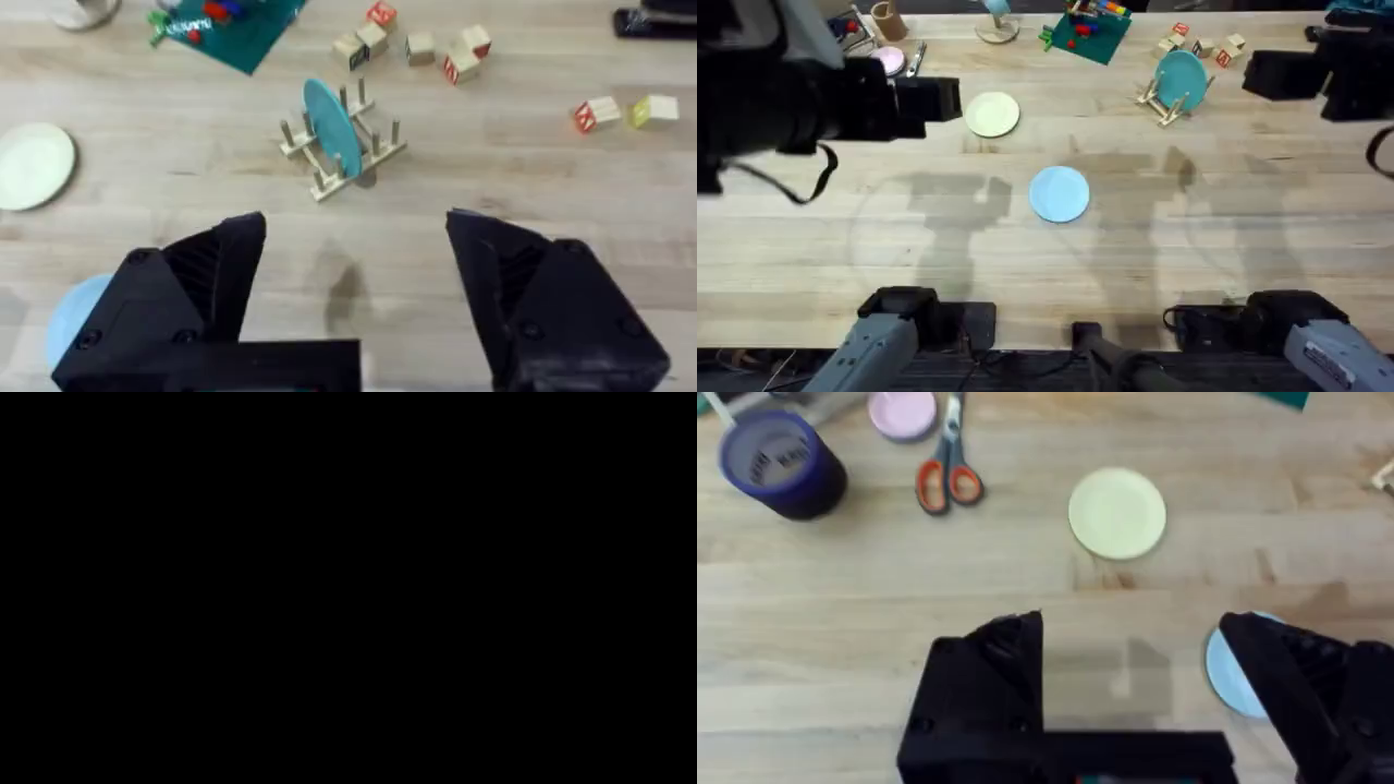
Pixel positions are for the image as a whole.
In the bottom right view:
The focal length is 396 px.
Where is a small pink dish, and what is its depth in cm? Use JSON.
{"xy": [904, 412], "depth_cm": 49.1}
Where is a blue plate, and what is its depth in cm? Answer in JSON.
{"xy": [1227, 677], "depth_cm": 43.2}
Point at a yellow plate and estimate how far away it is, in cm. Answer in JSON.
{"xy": [1117, 512], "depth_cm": 47.5}
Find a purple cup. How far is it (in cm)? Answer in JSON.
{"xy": [780, 463], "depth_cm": 46.4}
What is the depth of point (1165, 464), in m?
0.495
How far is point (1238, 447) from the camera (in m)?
0.504
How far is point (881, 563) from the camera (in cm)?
45.6
